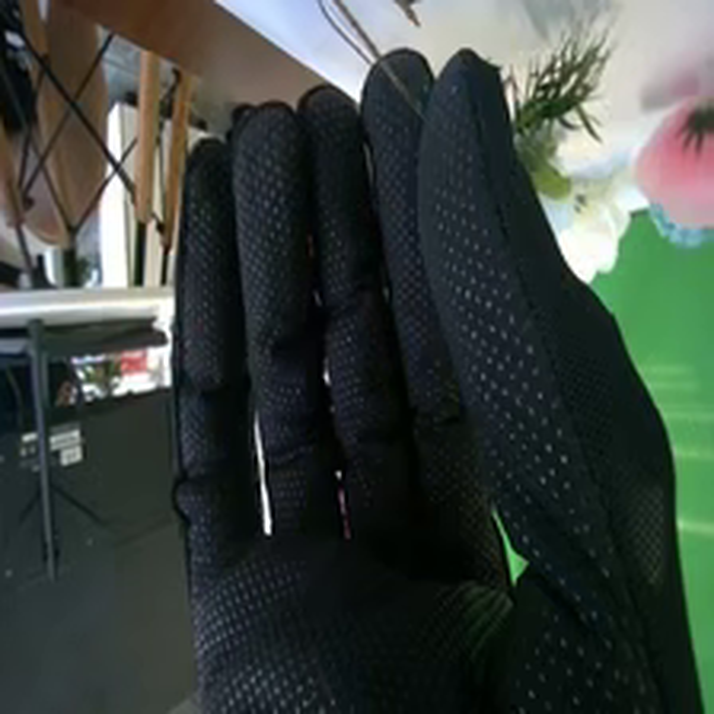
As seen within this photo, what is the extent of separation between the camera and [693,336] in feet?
3.329

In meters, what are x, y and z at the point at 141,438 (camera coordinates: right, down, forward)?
(-0.406, 0.088, 0.664)

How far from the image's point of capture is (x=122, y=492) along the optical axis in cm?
64.3

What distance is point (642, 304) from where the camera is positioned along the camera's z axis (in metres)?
1.072

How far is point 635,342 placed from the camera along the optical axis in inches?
42.65

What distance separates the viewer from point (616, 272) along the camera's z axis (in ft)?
3.618

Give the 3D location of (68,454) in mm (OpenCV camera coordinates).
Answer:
(-486, 94, 594)

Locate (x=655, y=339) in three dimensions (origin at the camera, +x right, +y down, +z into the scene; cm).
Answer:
(87.5, -2.5, 105.9)

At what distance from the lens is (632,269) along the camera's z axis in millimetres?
1082

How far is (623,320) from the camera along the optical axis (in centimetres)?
109.8

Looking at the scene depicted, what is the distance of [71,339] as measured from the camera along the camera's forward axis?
623 millimetres

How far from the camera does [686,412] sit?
3.370 ft
